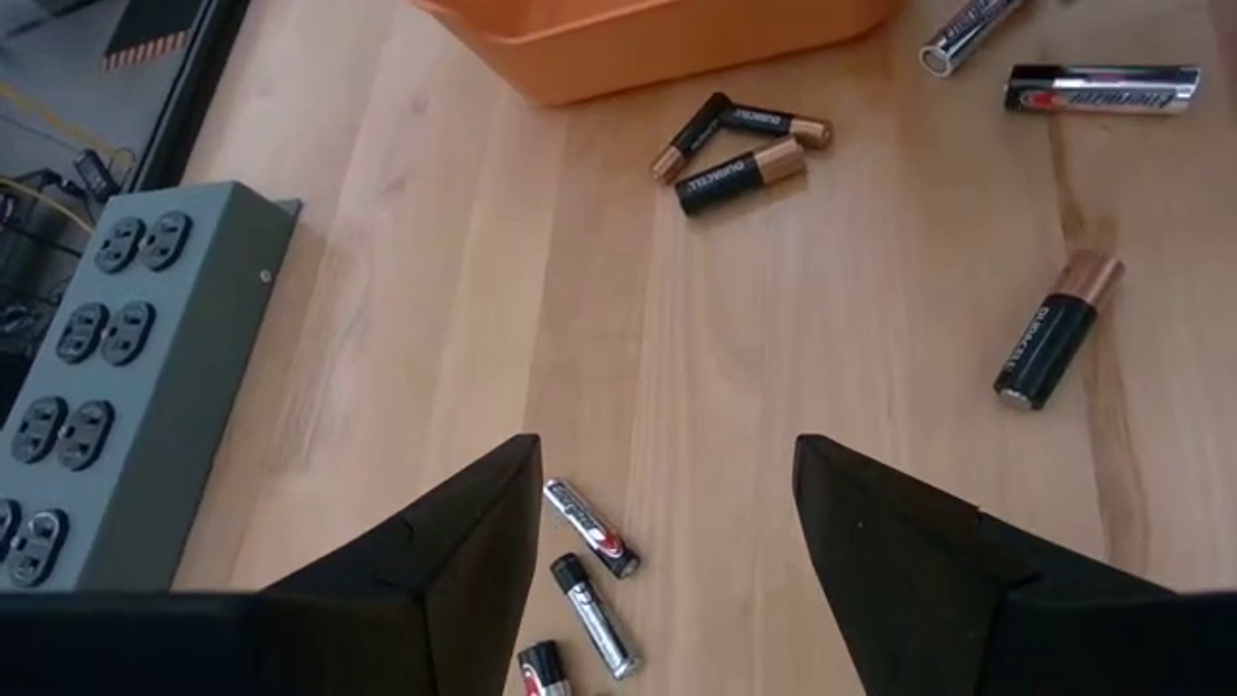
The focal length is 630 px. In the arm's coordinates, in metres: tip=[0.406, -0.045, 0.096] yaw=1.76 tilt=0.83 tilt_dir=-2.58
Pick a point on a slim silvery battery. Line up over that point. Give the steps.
Slim silvery battery: pixel (973, 29)
Going straight down, the gripper lands at: (776, 536)
Gap right in the picture ≈ 0.088 m
Gap up in the picture ≈ 0.165 m
Picture right, in the arm's axes = (cos(yaw), sin(yaw)) = (cos(1.76), sin(1.76)) = (-0.188, 0.982)
Picture up, in the arm's axes = (-sin(yaw), cos(yaw)) = (-0.982, -0.188)
Move = gap right × picture right + gap up × picture up = 0.088 × (-0.188, 0.982) + 0.165 × (-0.982, -0.188) = (-0.179, 0.055) m
Target = tip + move = (0.406, -0.045) + (-0.179, 0.055) = (0.227, 0.010) m
Distance to move = √((-0.179)² + 0.055²) = 0.187 m
Lined up to begin with (within 0.02 m)? 0.187 ≥ 0.02, so no
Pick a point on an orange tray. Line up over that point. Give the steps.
Orange tray: pixel (573, 49)
Going straight down, the gripper lands at: (776, 536)
Gap right in the picture ≈ -0.054 m
Gap up in the picture ≈ 0.182 m
Picture right, in the arm's axes = (cos(yaw), sin(yaw)) = (cos(1.76), sin(1.76)) = (-0.188, 0.982)
Picture up, in the arm's axes = (-sin(yaw), cos(yaw)) = (-0.982, -0.188)
Move = gap right × picture right + gap up × picture up = -0.054 × (-0.188, 0.982) + 0.182 × (-0.982, -0.188) = (-0.169, -0.087) m
Target = tip + move = (0.406, -0.045) + (-0.169, -0.087) = (0.237, -0.132) m
Distance to move = √((-0.169)² + (-0.087)²) = 0.190 m
Lined up to begin with (within 0.02 m)? 0.190 ≥ 0.02, so no
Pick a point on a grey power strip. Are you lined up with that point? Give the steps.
Grey power strip: pixel (118, 418)
Going straight down, the gripper lands at: (776, 536)
Gap right in the picture ≈ -0.288 m
Gap up in the picture ≈ 0.061 m
Picture right, in the arm's axes = (cos(yaw), sin(yaw)) = (cos(1.76), sin(1.76)) = (-0.188, 0.982)
Picture up, in the arm's axes = (-sin(yaw), cos(yaw)) = (-0.982, -0.188)
Move = gap right × picture right + gap up × picture up = -0.288 × (-0.188, 0.982) + 0.061 × (-0.982, -0.188) = (-0.006, -0.294) m
Target = tip + move = (0.406, -0.045) + (-0.006, -0.294) = (0.400, -0.339) m
Distance to move = √((-0.006)² + (-0.294)²) = 0.294 m
Lined up (within 0.02 m)? 0.294 ≥ 0.02, so no
